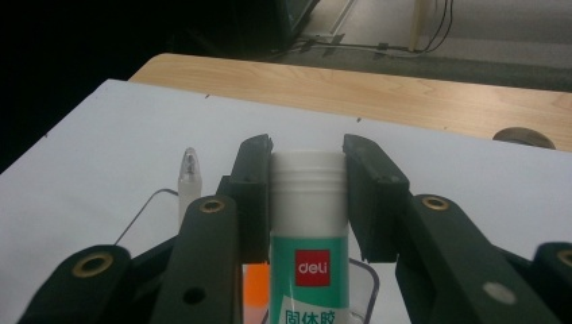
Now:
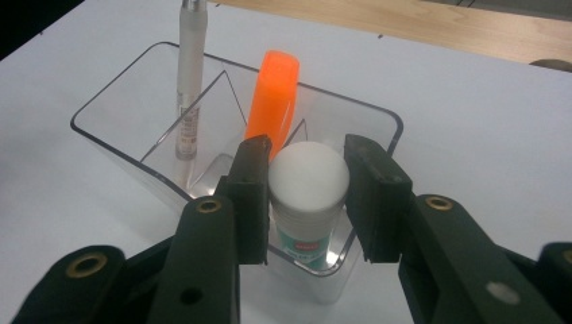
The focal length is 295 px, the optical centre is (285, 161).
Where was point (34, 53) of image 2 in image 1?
[40, 157]
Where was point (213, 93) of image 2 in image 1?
hidden
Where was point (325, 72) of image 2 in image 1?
hidden
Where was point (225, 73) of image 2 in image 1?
hidden
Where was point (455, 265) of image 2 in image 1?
on the gripper
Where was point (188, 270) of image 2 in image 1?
on the gripper
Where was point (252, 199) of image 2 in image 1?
on the gripper
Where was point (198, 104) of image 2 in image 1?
hidden
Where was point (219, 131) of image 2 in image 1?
hidden
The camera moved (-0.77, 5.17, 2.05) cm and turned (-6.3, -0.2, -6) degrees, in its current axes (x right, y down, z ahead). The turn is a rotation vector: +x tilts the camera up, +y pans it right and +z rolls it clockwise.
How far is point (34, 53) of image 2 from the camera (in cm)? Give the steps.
Same point in image 1: (40, 157)
Lens distortion: small
Without the rotation = (40, 157) rotated by (6.3, 0.2, 6) degrees = (42, 99)
Parallax in y = 99 − 53 = 46 px
Pixels from centre = 99 − 161 = -62 px
Depth = (focal length × move down − pixels from centre × move ahead) / parallax = (295 × 5.17 − (-62) × 2.05) / 46 = (1525.15 − (-127.1)) / 46 = 1652.25 / 46 = 35.9 cm
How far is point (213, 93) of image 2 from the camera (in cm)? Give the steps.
Same point in image 1: hidden, so can't triangulate
Depth by eye ≈ 14.2 cm
